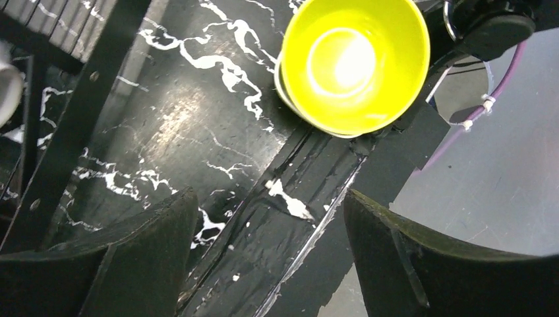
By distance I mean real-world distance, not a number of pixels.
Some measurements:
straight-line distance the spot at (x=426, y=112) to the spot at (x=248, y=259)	0.25 m
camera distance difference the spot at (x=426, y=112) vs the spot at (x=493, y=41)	0.10 m
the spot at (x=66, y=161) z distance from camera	0.22 m
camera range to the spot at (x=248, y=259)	0.28 m
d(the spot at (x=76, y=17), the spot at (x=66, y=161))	0.13 m
